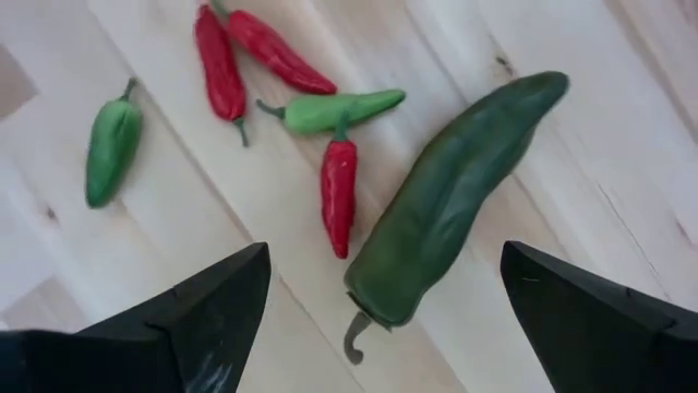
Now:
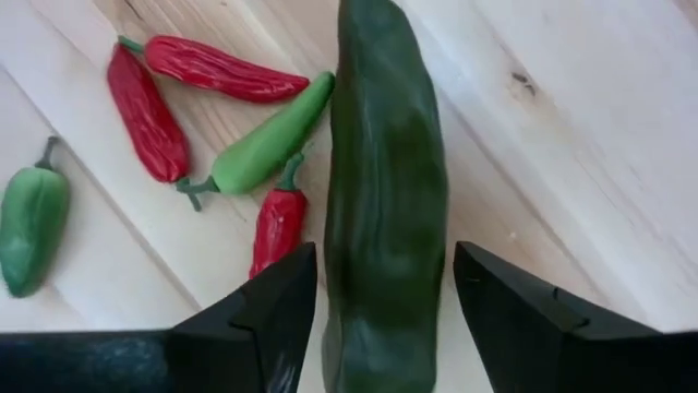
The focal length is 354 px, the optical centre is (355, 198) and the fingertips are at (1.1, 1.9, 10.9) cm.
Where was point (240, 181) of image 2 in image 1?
[307, 123]
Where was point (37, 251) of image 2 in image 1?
[115, 169]
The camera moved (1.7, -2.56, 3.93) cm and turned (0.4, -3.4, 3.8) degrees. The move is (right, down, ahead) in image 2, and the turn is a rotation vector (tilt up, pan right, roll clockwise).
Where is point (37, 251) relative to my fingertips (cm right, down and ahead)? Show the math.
Match in image 1: (115, 169)
Lens distortion: small
Without the rotation = (115, 169) rotated by (-0.4, 3.4, -3.8) degrees = (143, 187)
Parallax in x = 143 - 37 = 106 px
Pixels from centre = 143 - 355 = -212 px
Depth = (focal length × move right - pixels from centre × move ahead) / parallax = (354 × 1.7 - (-212) × 3.93) / 106 = (601.8 - (-833.16)) / 106 = 1434.96 / 106 = 13.5 cm
Right of the camera ≈ -12.3 cm
Down from the camera ≈ 2.1 cm
From the fingertips = (right, down, depth) - fingertips = (-12.3, 2.1, 13.5) - (1.1, 1.9, 10.9) = (-13.4, 0.2, 2.6) cm
Between the fingers? no
